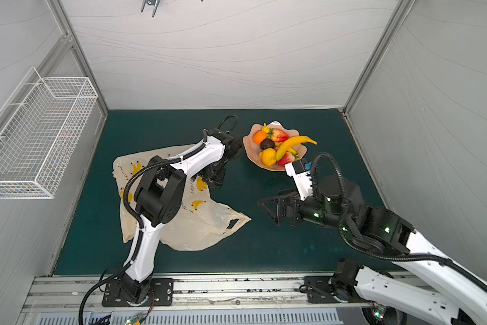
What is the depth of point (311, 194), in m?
0.621
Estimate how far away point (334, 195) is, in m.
0.486
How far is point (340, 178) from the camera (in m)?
0.455
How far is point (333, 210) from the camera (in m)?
0.504
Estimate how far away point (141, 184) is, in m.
0.572
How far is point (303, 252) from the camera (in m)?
0.831
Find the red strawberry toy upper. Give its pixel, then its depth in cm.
(278, 135), 104.1 cm
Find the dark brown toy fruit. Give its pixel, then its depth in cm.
(268, 143), 105.5 cm
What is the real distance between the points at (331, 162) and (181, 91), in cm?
86.3
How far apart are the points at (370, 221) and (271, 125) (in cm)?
65.7
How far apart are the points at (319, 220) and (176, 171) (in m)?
0.332
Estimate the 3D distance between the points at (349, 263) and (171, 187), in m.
0.528
